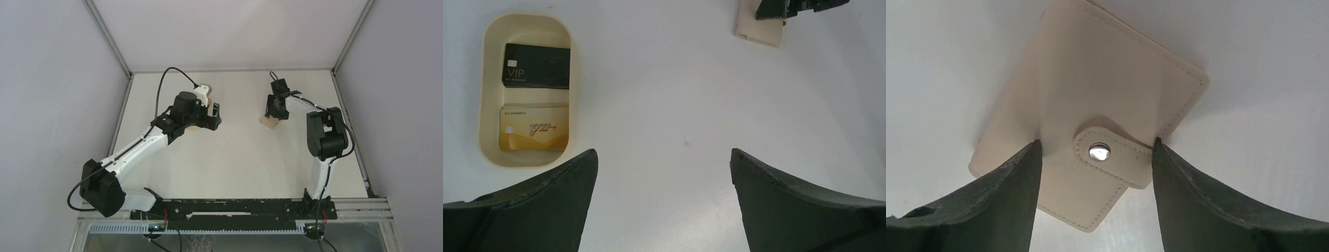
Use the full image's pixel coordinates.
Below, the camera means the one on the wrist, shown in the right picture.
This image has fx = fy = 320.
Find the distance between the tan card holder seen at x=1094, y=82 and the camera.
About 14.2 cm.
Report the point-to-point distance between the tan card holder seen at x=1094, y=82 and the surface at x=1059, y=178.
About 5.5 cm.
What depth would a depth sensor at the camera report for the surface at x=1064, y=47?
About 13.7 cm.
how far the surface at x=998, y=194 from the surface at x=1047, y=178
About 8.0 cm.
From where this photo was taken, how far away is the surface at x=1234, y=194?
About 8.9 cm.
